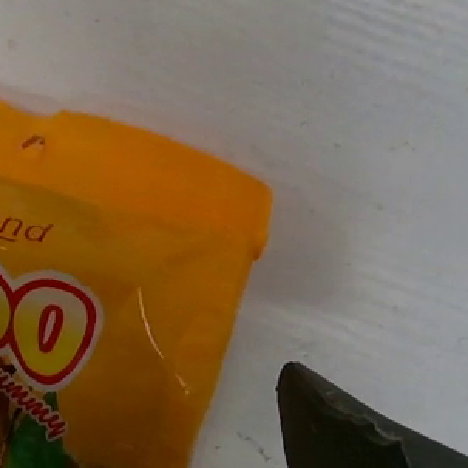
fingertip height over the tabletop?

50 mm.

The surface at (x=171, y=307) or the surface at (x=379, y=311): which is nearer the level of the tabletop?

The surface at (x=379, y=311).

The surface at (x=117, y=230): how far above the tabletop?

50 mm.

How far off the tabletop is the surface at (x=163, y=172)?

24 mm.

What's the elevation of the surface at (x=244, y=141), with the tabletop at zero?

0 mm.

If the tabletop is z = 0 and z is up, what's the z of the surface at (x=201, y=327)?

59 mm.

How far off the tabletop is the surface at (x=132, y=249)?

54 mm.

